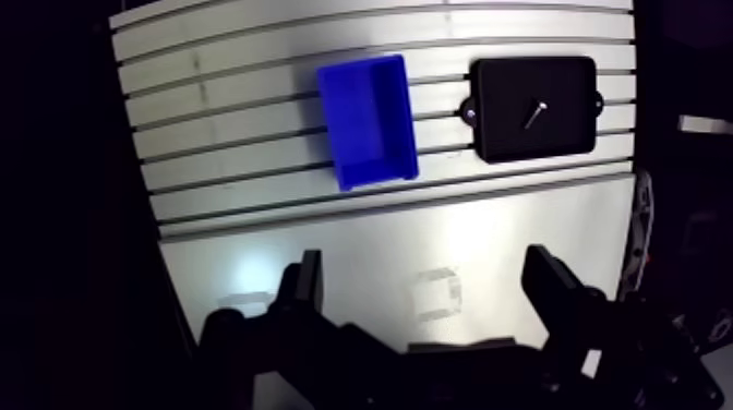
Tell me how far it is between pixel [171, 31] and the flat black square tray @ [560, 132].
584 millimeters

Which one is closer up, pixel [432, 261] or pixel [428, 39]?
pixel [428, 39]

Quick one: depth of the slotted aluminium table @ [492, 224]?
621 millimeters

distance camera pixel [202, 100]
539 millimeters

Is pixel [692, 130] further back in the scene than pixel [480, 168]?
yes

Where along the depth axis is the flat black square tray @ [560, 132], counting from the camera?
575 millimeters

Pixel [171, 31] vs pixel [202, 251], which is nearer the lens?
pixel [171, 31]

